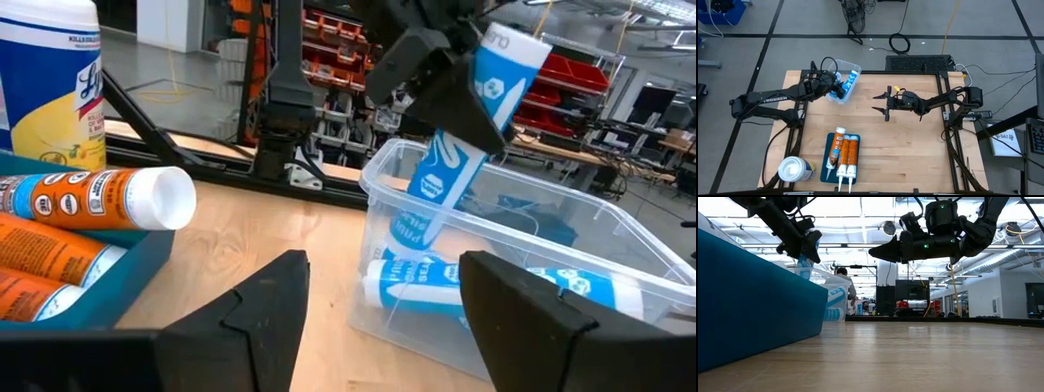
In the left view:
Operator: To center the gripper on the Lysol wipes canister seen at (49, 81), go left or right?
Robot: Left, that's it.
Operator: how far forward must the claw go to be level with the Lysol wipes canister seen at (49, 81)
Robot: Roughly 291 millimetres ahead of the tips.
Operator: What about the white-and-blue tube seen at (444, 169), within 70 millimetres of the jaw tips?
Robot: no
